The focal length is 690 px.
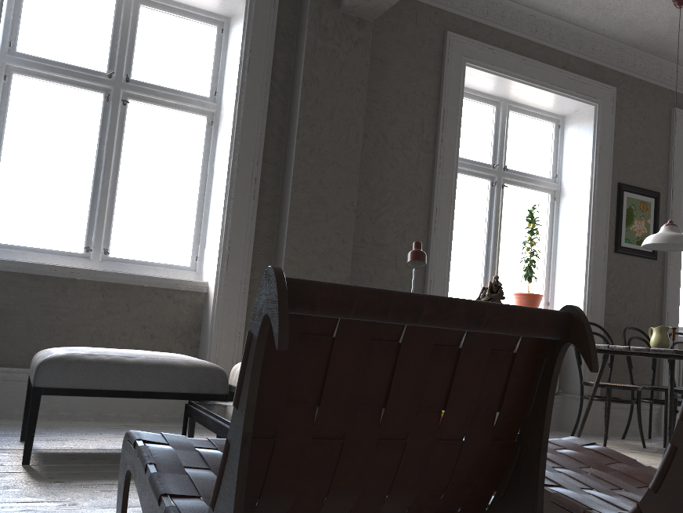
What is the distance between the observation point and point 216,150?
4.80 m

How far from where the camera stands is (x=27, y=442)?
2.90m

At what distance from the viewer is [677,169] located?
621 centimetres

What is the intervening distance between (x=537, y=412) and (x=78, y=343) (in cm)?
368

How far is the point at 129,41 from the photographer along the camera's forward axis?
4.65m

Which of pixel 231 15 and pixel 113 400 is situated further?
pixel 231 15

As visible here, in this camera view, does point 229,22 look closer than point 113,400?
No

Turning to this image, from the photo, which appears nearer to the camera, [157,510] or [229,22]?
[157,510]

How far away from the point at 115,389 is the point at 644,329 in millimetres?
4654

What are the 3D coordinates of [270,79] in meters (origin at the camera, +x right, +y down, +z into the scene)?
(-0.46, -1.15, 4.59)

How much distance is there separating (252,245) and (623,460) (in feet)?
9.73

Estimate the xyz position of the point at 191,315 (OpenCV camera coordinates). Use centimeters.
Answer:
(-96, 38, 453)

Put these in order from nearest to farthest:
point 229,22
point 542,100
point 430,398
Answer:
point 430,398 < point 229,22 < point 542,100

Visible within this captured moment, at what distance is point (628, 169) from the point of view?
5991 millimetres

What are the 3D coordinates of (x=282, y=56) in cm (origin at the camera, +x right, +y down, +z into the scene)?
(-39, -133, 468)

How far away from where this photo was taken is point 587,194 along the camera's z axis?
228 inches

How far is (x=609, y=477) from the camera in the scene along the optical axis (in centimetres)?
178

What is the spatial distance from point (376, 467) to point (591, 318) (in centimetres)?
506

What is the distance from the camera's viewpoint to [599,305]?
5706 mm

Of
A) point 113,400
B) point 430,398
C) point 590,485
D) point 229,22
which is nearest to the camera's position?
point 430,398

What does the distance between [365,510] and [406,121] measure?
424 cm

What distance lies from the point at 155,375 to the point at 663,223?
4865mm

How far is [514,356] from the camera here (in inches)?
42.4
